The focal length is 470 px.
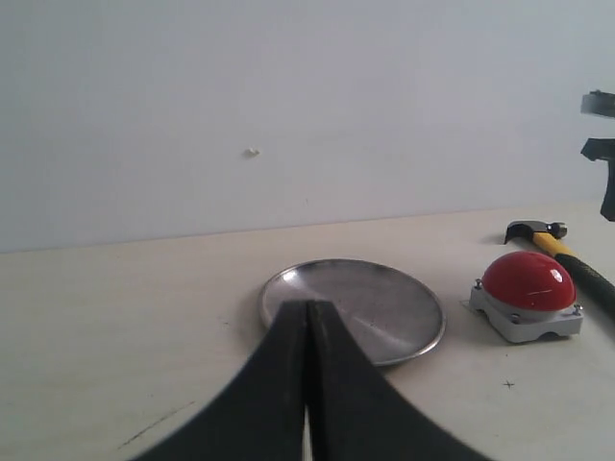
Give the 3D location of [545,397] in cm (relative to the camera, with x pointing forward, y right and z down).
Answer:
(41.5, 20.8, 16.3)

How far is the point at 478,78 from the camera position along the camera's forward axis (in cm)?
73.6

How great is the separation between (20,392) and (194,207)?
336 millimetres

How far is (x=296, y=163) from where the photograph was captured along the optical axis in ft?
2.320

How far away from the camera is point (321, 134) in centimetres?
70.1

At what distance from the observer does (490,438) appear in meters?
0.372

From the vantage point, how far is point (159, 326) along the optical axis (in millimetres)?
495

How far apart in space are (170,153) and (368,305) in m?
0.338

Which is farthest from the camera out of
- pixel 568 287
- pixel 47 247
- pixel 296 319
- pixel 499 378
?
pixel 47 247

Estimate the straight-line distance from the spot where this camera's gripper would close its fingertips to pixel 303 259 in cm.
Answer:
52.2

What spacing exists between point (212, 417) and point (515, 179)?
0.853 m

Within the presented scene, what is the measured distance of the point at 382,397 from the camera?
2.95 inches

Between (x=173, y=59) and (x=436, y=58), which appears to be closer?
(x=173, y=59)

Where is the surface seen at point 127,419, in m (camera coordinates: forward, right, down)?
(0.379, -0.142, 0.167)

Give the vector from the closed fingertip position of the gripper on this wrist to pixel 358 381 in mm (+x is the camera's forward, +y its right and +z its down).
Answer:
(-40, 7, -3)

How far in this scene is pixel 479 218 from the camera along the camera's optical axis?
0.797 metres

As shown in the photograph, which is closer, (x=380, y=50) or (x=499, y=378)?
(x=499, y=378)

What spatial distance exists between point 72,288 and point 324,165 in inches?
14.85

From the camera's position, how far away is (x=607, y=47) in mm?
778

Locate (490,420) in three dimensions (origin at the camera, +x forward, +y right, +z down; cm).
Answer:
(38.8, 15.0, 17.1)

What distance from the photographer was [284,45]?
640 millimetres

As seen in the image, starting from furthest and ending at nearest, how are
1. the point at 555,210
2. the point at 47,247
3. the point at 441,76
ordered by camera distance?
the point at 555,210, the point at 441,76, the point at 47,247

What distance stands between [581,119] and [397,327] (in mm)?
570

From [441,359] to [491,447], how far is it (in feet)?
0.331

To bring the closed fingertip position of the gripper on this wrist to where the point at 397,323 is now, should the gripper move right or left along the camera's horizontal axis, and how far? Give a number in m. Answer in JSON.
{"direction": "right", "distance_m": 0.095}

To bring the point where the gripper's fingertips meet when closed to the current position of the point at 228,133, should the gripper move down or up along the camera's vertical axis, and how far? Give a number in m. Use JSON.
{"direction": "up", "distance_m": 0.139}
